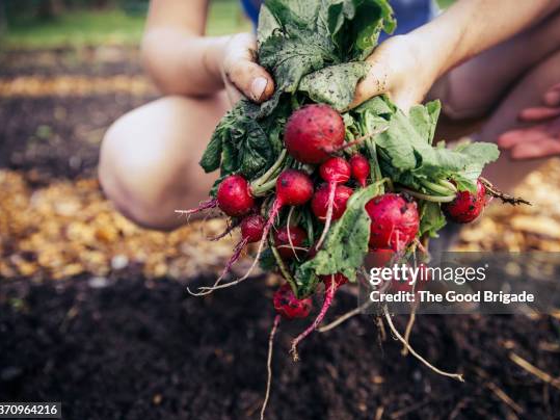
the bunch of radishes seen at (319,206) width, estimated: 0.180 metres
true distance the radish with soil on it seen at (288,312) to the red radish seen at (285,197): 0.092 metres
distance camera to the radish with soil on it seen at (288,312): 0.452 metres
